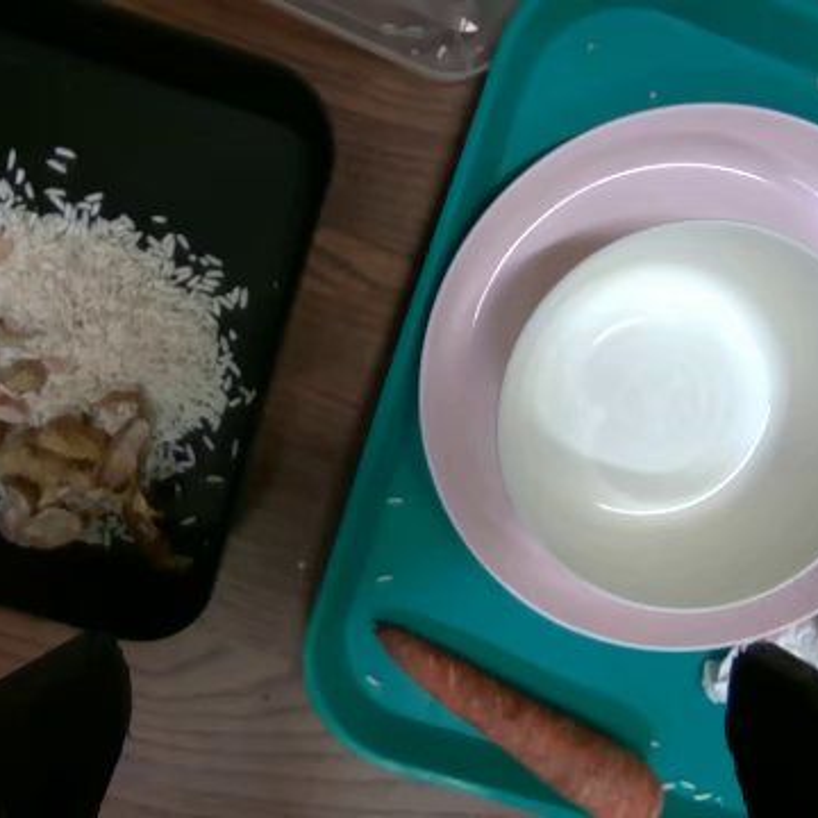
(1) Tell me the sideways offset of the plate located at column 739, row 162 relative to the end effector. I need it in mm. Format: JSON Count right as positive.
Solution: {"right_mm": 102}
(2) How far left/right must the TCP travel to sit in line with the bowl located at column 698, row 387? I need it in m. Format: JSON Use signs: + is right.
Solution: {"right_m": 0.095}
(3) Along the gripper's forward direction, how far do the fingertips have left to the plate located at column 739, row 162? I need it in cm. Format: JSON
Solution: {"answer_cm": 18.5}
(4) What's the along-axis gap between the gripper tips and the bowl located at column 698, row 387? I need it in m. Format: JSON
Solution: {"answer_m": 0.169}
